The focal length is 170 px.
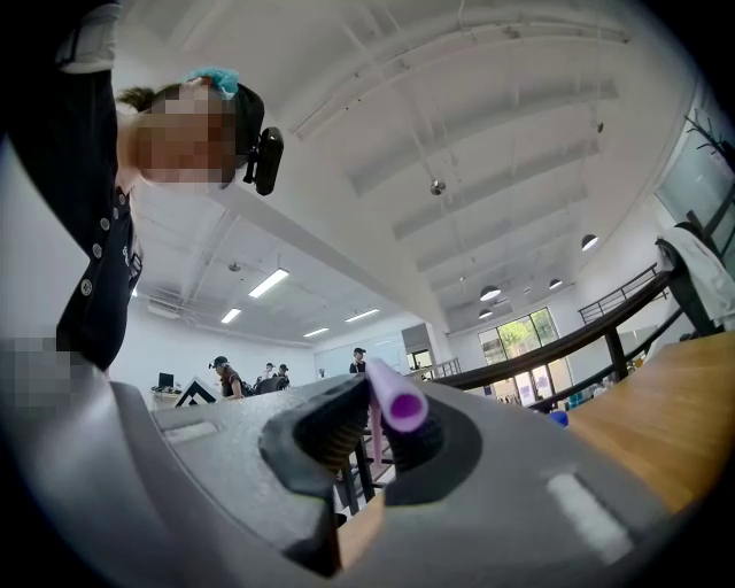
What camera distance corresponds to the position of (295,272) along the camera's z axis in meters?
3.96

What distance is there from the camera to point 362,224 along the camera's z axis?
2.35m

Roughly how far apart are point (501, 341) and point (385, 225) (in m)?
5.99

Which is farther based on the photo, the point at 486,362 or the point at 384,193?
the point at 486,362

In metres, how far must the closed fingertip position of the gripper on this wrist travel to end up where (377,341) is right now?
5.94

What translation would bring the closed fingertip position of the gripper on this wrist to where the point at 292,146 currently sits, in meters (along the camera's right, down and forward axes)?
(-0.835, -1.553, 1.313)

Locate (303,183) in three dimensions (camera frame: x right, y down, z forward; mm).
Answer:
(-654, -1010, 1437)

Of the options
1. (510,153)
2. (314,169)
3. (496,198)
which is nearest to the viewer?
(314,169)

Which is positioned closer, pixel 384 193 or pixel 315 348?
pixel 384 193

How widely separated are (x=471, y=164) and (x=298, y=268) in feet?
13.51

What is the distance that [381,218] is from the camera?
327.9 centimetres

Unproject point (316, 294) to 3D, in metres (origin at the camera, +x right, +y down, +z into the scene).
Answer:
(-1.650, 0.148, 4.947)

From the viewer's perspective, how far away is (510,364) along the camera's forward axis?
2.006 ft

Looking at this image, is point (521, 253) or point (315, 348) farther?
point (315, 348)

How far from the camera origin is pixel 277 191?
110.9cm

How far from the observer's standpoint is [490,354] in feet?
18.12

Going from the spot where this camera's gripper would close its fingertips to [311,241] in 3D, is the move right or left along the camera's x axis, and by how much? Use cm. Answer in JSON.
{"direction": "left", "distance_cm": 50.6}

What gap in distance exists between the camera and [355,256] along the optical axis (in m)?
1.86

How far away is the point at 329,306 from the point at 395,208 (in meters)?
3.77

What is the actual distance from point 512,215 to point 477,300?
3.74m

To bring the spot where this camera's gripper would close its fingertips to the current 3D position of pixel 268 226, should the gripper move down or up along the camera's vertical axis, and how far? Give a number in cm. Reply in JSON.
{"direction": "up", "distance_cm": 52.3}

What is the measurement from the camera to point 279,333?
6.35 m

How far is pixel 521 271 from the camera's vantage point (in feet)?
16.86

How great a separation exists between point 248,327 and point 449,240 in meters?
7.07

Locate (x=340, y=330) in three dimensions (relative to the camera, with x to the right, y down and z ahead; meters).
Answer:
(-1.230, 1.555, 6.476)

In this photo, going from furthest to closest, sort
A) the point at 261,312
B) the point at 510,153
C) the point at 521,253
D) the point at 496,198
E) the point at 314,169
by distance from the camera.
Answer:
the point at 261,312 > the point at 521,253 > the point at 496,198 > the point at 510,153 > the point at 314,169

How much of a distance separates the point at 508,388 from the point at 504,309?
3.14 meters
